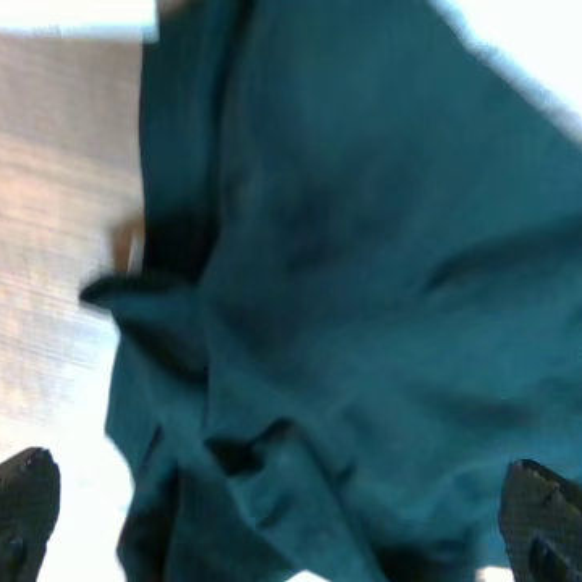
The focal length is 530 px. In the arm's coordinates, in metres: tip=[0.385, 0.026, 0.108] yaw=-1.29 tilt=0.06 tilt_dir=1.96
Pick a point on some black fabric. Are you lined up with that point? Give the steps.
Black fabric: at (413, 314)
Going straight down, the gripper lands at: (299, 240)
Error right in the image ≈ 0.046 m
Error up in the image ≈ -0.029 m
Image right, in the arm's axes = (cos(yaw), sin(yaw)) = (cos(-1.29), sin(-1.29)) = (0.277, -0.961)
Image up, in the arm's axes = (-sin(yaw), cos(yaw)) = (0.961, 0.277)
Move = error right × image right + error up × image up = 0.046 × (0.277, -0.961) + (-0.029) × (0.961, 0.277) = (-0.015, -0.052) m
Target = tip + move = (0.385, 0.026) + (-0.015, -0.052) = (0.370, -0.026) m
Length of the move = √((-0.015)² + (-0.052)²) = 0.054 m
Lined up (within 0.02 m)? 0.054 ≥ 0.02, so no
